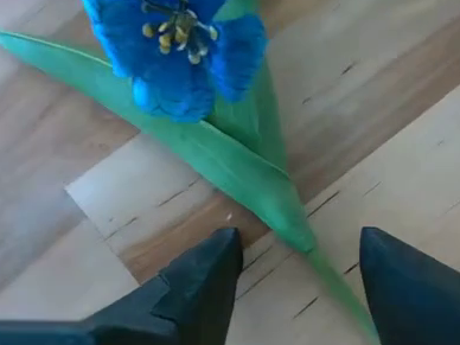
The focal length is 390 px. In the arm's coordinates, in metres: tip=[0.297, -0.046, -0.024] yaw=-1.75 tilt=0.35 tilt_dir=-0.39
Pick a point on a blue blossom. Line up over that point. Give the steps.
Blue blossom: pixel (181, 52)
Going straight down, the gripper lands at: (302, 246)
Offset right in the image ≈ -0.028 m
Offset up in the image ≈ 0.044 m
Image right, in the arm's axes = (cos(yaw), sin(yaw)) = (cos(-1.75), sin(-1.75)) = (-0.178, -0.984)
Image up, in the arm's axes = (-sin(yaw), cos(yaw)) = (0.984, -0.178)
Move = offset right × image right + offset up × image up = -0.028 × (-0.178, -0.984) + 0.044 × (0.984, -0.178) = (0.048, 0.020) m
New position = tip + move = (0.297, -0.046) + (0.048, 0.020) = (0.345, -0.026) m
Length of the move = √(0.048² + 0.020²) = 0.052 m
Lined up before moving (within 0.02 m)? 0.052 ≥ 0.02, so no
